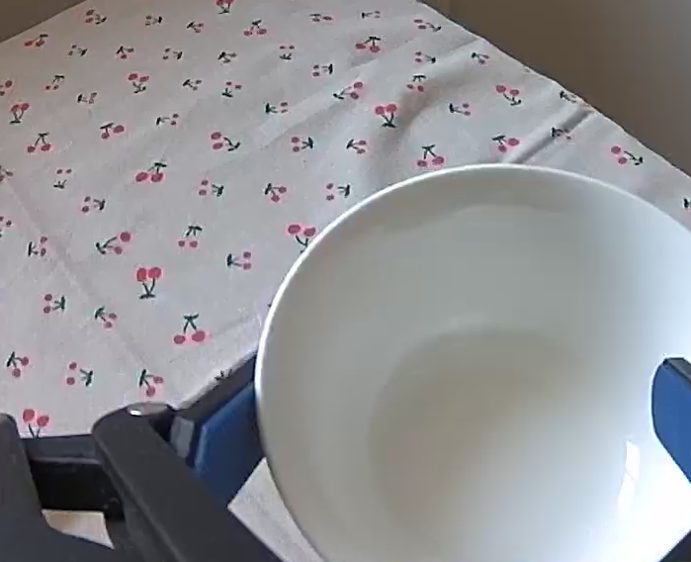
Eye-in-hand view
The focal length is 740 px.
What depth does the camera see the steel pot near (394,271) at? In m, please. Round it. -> Can't see any steel pot
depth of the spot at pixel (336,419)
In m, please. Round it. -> 0.15
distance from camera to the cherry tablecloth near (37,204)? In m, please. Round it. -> 0.35
